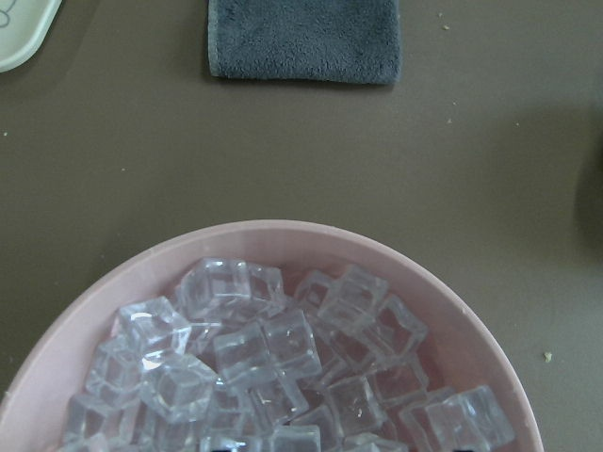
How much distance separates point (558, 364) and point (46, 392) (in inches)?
10.84

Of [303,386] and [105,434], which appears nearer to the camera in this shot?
[105,434]

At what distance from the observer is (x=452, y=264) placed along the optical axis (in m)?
0.273

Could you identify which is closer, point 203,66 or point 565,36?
point 203,66

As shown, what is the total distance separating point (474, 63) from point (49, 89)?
0.916 feet

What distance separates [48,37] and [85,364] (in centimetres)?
21.6

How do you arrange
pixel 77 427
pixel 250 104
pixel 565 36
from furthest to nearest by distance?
pixel 565 36
pixel 250 104
pixel 77 427

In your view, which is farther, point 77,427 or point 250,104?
point 250,104

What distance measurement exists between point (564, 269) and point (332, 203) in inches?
6.08

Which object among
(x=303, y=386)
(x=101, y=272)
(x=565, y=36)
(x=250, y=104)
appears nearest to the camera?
(x=303, y=386)

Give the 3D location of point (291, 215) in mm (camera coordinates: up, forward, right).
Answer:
(6, 271, -7)

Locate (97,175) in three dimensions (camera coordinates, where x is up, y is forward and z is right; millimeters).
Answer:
(30, 267, -126)

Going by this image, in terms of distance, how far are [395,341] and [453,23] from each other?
22.8 centimetres

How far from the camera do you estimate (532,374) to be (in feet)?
0.867

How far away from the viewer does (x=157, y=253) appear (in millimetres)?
164

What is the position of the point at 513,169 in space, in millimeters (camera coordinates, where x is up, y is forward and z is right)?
(36, 287, 138)

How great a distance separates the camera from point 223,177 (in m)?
0.272

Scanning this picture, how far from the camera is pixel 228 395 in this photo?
20.2 cm

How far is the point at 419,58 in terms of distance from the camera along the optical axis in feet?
0.970

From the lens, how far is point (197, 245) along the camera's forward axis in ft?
0.566

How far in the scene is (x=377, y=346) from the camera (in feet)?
0.662

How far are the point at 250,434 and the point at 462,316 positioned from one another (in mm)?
112

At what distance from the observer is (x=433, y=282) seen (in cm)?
17.0
